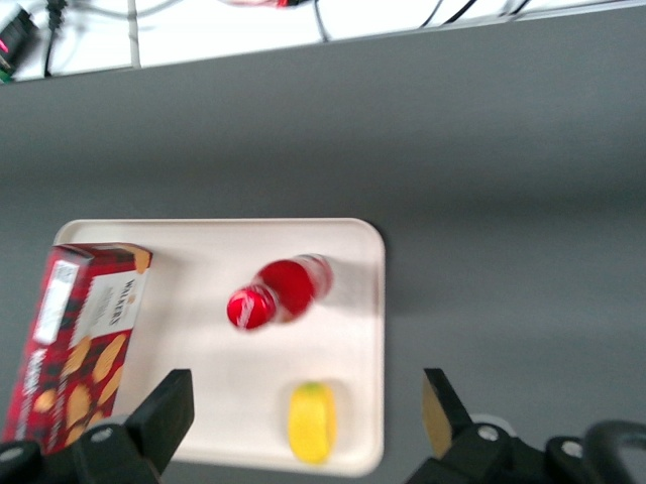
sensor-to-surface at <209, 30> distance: 43 centimetres.
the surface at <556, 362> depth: 38 centimetres.
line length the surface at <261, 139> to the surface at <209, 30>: 14 centimetres.
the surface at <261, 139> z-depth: 42 centimetres.
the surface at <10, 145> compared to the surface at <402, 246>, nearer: The surface at <402, 246>.
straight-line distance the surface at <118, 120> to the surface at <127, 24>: 11 centimetres.
